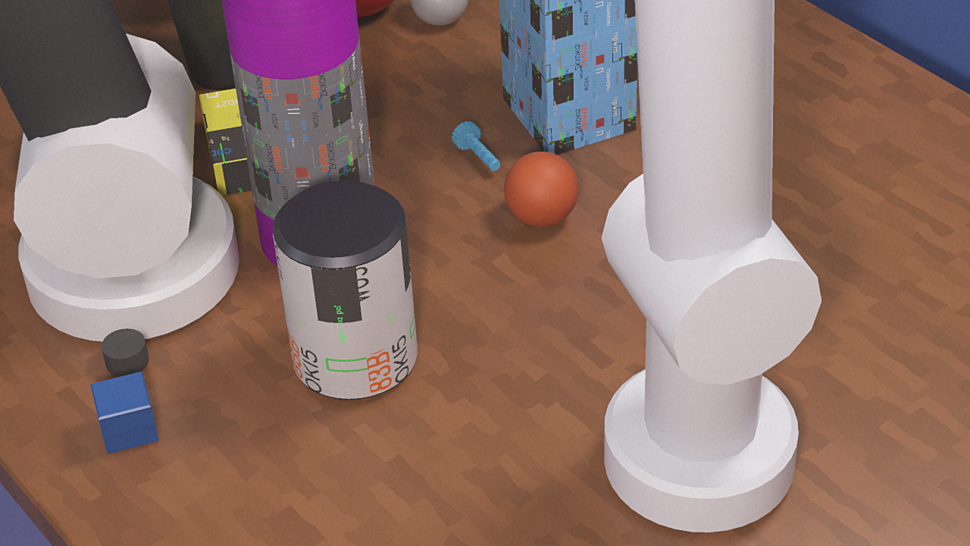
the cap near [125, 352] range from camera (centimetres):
110.9
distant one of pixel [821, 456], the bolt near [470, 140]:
bolt near [470, 140]
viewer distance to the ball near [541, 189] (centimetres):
116.8
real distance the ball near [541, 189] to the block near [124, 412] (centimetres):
29.3
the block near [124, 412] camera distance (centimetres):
105.3
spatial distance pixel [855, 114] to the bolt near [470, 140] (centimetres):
26.1
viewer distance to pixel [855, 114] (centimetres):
127.4
